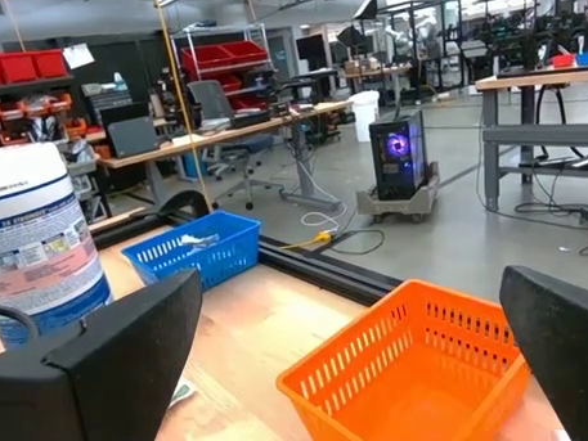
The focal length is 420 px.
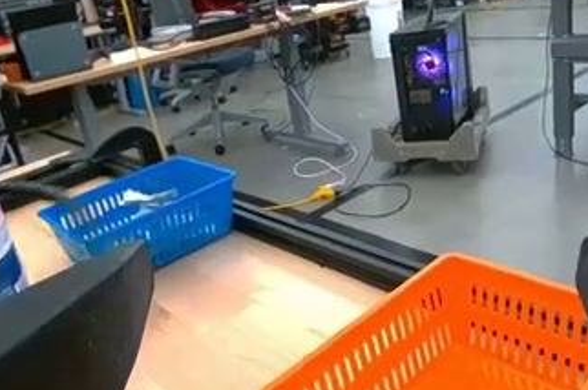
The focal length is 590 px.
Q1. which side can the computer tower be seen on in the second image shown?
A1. right

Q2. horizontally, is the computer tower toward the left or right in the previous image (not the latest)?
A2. right

